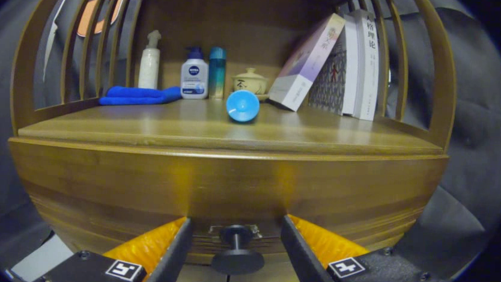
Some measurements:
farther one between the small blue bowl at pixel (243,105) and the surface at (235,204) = the small blue bowl at pixel (243,105)
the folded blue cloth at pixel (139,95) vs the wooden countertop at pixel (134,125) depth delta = 0.15 meters
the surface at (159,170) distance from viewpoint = 0.11 meters
